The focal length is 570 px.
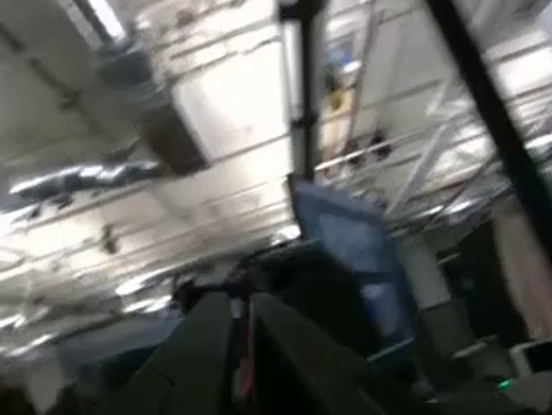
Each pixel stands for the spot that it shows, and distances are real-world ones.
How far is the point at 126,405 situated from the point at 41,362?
402.6cm

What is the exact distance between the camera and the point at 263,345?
87 mm

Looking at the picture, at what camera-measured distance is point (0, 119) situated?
212.7cm

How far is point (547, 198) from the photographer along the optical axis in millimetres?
747

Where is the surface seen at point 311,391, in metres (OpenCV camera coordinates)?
(0.004, 0.022, 0.068)

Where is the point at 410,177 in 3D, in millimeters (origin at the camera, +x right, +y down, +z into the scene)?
(820, -186, 3767)

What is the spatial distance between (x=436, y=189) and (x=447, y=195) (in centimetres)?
7.4

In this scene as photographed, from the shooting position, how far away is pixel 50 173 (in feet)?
7.966

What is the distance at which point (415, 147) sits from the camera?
12.265ft

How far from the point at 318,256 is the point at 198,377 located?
0.385m

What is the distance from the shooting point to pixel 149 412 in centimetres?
6.0

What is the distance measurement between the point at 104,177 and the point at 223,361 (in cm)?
258.5

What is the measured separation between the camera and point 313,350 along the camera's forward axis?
3.16 inches

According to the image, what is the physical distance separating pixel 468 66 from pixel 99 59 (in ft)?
3.682

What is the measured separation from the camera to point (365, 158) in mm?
3697

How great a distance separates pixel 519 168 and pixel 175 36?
1.394 meters

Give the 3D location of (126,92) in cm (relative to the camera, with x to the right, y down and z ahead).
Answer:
(-47.5, -36.2, 175.9)

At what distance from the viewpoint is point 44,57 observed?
188.8cm
